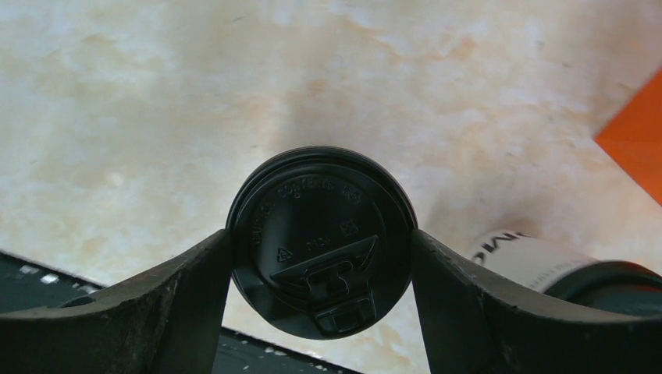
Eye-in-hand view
**Question:** how far away is the orange bag at (631,138) from the camera in this shot
**Answer:** 9.3in.

**Question:** gripper to the orange bag at (631,138): go left or go right?
**Answer:** Right.

